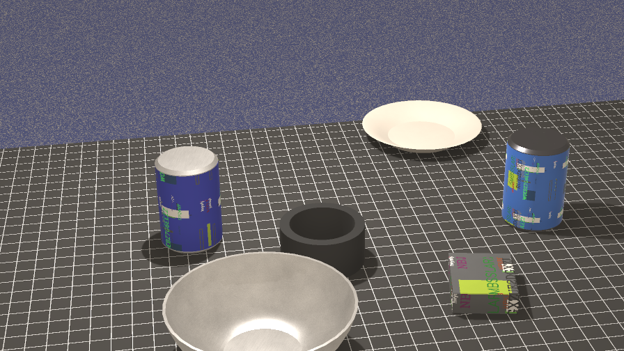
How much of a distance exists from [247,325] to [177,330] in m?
0.09

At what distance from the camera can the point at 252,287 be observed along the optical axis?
1.16m

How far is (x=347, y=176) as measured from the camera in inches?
57.34

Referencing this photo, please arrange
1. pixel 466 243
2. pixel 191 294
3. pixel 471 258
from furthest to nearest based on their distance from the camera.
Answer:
pixel 466 243, pixel 471 258, pixel 191 294

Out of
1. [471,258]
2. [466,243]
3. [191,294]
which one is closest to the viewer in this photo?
[191,294]

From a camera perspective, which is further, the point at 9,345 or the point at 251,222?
the point at 251,222

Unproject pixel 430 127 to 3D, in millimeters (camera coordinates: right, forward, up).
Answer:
(173, 1583, 70)

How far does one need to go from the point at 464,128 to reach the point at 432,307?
0.45 m

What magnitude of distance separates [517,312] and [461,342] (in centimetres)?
8.3

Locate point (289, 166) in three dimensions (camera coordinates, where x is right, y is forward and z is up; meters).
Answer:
(-0.031, 1.485, 0.012)

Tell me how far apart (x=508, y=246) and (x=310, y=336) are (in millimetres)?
300

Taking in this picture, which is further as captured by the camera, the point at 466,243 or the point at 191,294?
the point at 466,243

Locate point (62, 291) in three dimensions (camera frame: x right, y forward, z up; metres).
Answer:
(-0.280, 1.215, -0.130)

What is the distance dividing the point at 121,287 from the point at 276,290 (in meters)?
0.19

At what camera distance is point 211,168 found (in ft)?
4.09

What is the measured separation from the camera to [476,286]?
1163 millimetres

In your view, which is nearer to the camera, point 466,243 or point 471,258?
point 471,258

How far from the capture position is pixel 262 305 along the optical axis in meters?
1.16

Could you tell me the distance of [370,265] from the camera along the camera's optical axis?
1.25 metres

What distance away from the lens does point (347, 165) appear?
1.49m

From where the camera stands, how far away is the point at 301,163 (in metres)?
1.49

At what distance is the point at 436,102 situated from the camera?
5.318 feet

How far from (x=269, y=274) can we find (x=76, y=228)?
0.31m
